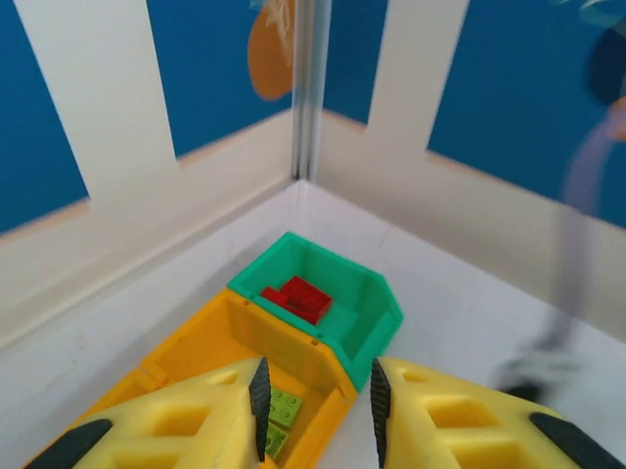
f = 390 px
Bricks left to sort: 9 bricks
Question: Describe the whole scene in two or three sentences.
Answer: A yellow gripper with black tips points toward a pale surface holding two open bins with toy bricks in them. Behind the bins, white and blue panels meet at a corner. Something blurry and purplish is on the right side.

Question: For the point at <376, 258> and the point at <498, 329>, how much farther from the camera is the first?
Answer: approx. 9.1 cm

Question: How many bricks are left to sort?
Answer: 9 bricks

Question: Which one's further back, the orange bin located at <196, 352> or the point at <352, 255>?
Answer: the point at <352, 255>

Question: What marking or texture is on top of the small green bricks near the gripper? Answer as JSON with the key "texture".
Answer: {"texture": "raised round studs"}

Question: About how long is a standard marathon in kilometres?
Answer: About 42 kilometres

Question: Tell me the distance from the camera to the point at <112, 345>.
Answer: approx. 45.7 cm

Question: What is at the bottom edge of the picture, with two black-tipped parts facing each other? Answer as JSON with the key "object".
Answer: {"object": "yellow gripper fingers"}

Question: Is the point at <253, 447> more in the foreground than the green bin located at <386, 303>? (Y/N)
Answer: Y

